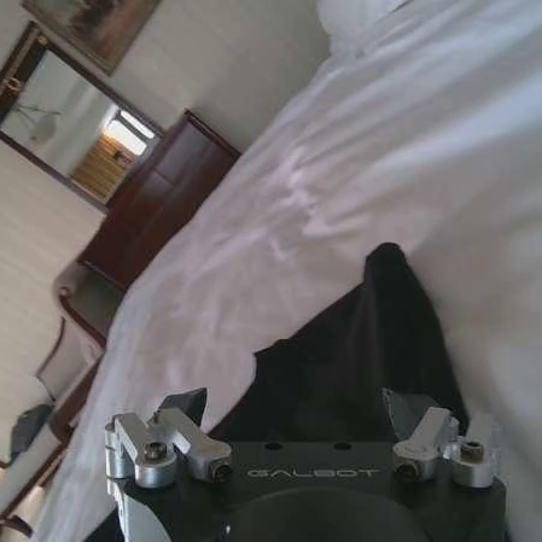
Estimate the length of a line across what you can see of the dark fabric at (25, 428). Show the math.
Real size ~ 37.3 cm
Edge pixels: (11, 450), (42, 405)
Apparent size = sqrt((42 - 11)**2 + (450 - 405)**2) = 55 px
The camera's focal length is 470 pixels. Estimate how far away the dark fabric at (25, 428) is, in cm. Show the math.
Depth = focal length * real size / apparent size = 470 * 37.3 / 55 = 318.7 cm
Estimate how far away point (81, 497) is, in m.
0.60
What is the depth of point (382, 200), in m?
0.41
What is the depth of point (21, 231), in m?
3.27
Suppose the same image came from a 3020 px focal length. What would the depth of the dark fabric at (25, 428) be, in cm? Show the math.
Depth = focal length * real size / apparent size = 3020 * 37.3 / 55 = 2048.1 cm
